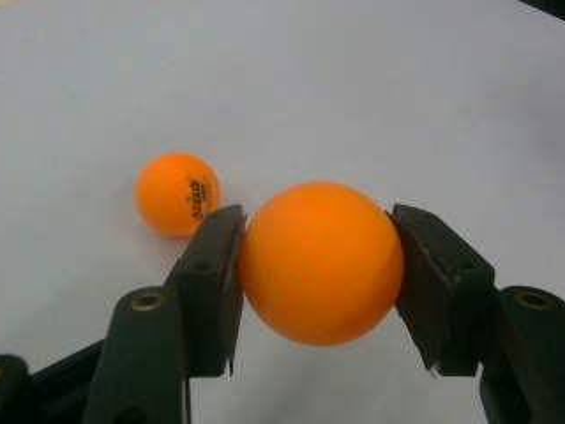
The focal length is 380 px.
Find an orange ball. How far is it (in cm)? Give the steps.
Location: (177, 189)
Edges: (147, 222), (206, 163)
Apparent size = √((206 − 147)² + (222 − 163)²) = 83 px
True size ≈ 3.8 cm
Distance = focal length × true size / apparent size = 380 × 3.8 / 83 = 17.4 cm
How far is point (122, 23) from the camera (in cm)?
28.9
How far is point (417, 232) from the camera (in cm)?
7.6
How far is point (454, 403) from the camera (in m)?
0.17
